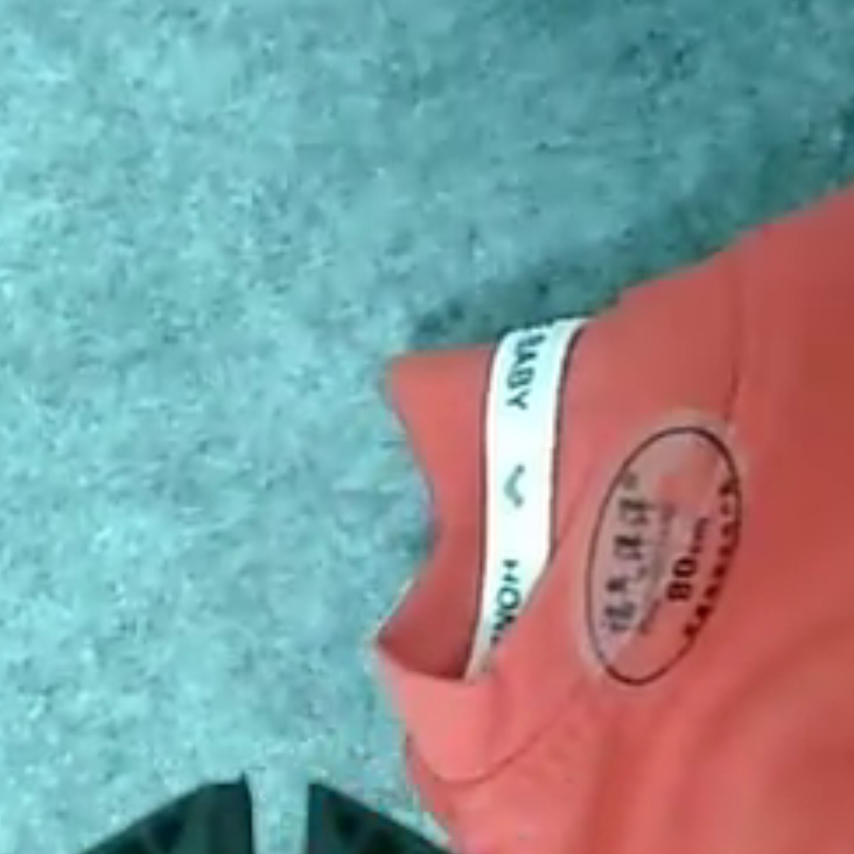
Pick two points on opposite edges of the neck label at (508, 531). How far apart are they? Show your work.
True size ~ 4.6 cm
Endpoints: (489, 659), (540, 327)
Size in the image = sqrt((540 - 489)**2 + (659 - 327)**2) = 336 px
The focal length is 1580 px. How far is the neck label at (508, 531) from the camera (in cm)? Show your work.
Distance from the camera = focal length * true size / size in the image = 1580 * 4.6 / 336 = 21.6 cm
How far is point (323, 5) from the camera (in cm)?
22.0
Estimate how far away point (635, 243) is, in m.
0.219
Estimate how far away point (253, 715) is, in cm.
23.7
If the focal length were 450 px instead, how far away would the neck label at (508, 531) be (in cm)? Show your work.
Distance from the camera = focal length * true size / size in the image = 450 * 4.6 / 336 = 6.2 cm
